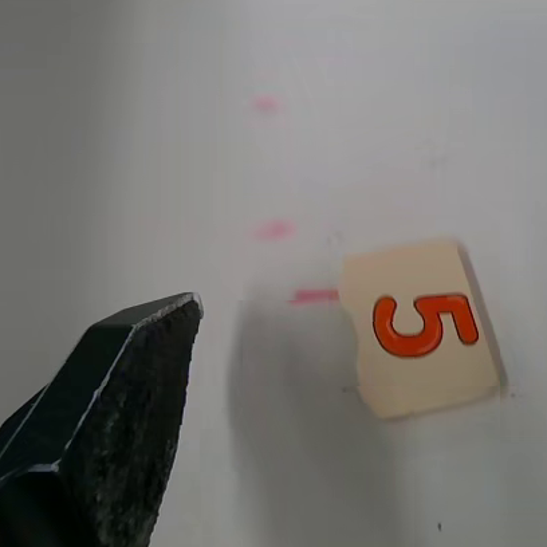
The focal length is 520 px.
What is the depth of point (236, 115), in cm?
13.6
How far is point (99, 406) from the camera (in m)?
0.06
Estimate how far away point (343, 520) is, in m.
0.10
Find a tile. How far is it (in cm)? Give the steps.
Position in the image: (422, 345)
Edges: (401, 247), (435, 408)
Size in pixels = √((435 - 401)² + (408 - 247)²) = 165 px
True size ≈ 3.6 cm
Depth = focal length × true size / size in pixels = 520 × 3.6 / 165 = 11.3 cm
